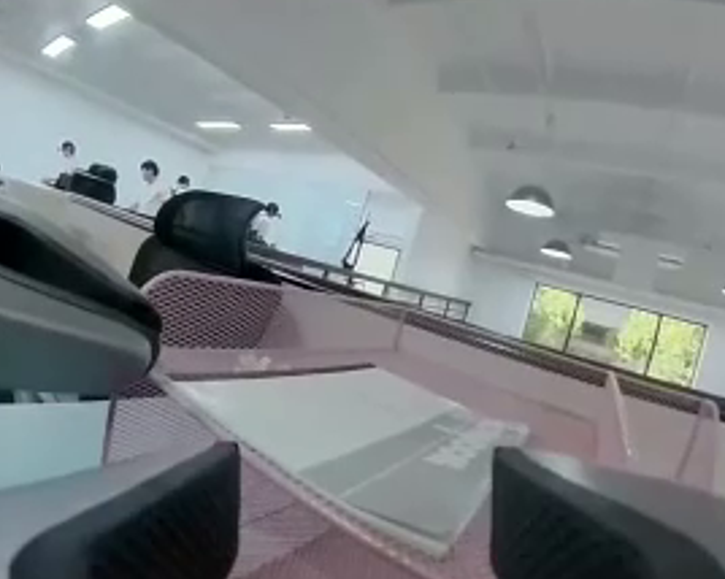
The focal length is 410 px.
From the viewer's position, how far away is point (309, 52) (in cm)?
301.7

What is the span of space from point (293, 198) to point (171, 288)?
562.3 centimetres

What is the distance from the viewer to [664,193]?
425.1 cm

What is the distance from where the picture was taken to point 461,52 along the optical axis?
3682mm

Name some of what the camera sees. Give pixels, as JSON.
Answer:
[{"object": "notebook", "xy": [382, 450]}]

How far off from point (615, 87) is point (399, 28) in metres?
2.218

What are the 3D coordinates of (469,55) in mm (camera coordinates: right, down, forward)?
(1094, -2376, 3689)

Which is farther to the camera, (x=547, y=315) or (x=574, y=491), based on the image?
(x=547, y=315)

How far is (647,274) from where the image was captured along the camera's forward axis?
543.1cm

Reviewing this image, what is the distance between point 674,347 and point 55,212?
283.31 inches

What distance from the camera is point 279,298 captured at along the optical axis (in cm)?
29.1

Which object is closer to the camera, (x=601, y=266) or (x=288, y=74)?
(x=288, y=74)

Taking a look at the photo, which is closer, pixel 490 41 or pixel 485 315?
pixel 490 41

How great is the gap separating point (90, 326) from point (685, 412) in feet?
2.426

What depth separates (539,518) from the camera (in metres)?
0.072

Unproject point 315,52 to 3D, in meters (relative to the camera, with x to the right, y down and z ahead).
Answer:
(-0.401, -1.959, 3.050)

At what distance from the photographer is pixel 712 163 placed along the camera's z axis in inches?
138.87

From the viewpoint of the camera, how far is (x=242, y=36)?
252.8cm
